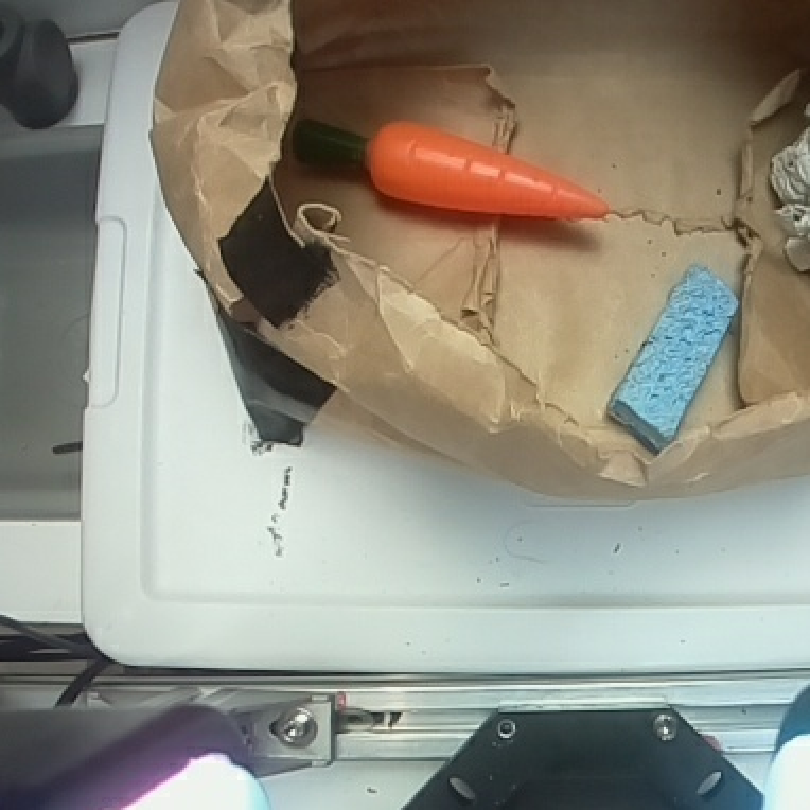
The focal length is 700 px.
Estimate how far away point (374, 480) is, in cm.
28.3
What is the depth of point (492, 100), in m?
0.284
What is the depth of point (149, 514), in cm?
28.4
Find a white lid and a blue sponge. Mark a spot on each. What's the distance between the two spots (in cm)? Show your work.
White lid: pixel (569, 577), depth: about 27.8 cm
Blue sponge: pixel (679, 357), depth: about 26.4 cm
Gap across the image: about 9.4 cm
Depth gap = 27.8 - 26.4 = 1.4 cm
Distance = sqrt(gap across the image^2 + depth gap^2) = sqrt(9.4^2 + 1.4^2) = 9.5 cm
